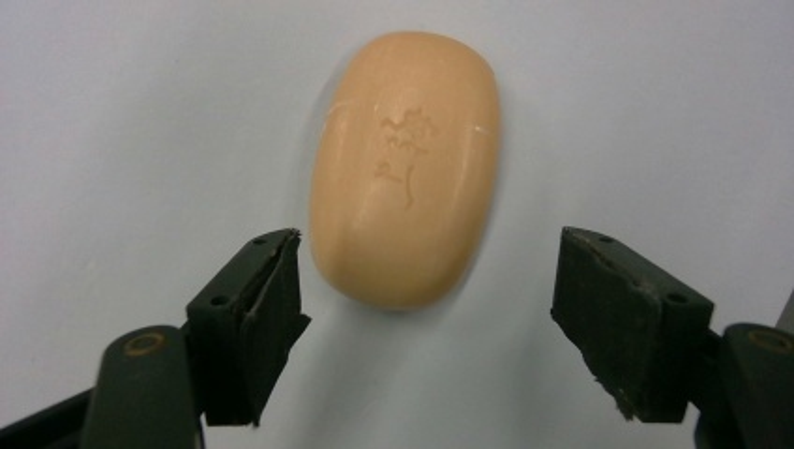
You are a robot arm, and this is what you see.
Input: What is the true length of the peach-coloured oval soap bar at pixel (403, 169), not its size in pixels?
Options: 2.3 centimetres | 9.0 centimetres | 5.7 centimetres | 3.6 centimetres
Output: 9.0 centimetres
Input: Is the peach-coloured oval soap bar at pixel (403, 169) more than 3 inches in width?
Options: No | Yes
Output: No
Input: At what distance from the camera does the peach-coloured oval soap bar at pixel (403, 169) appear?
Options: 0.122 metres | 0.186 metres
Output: 0.122 metres
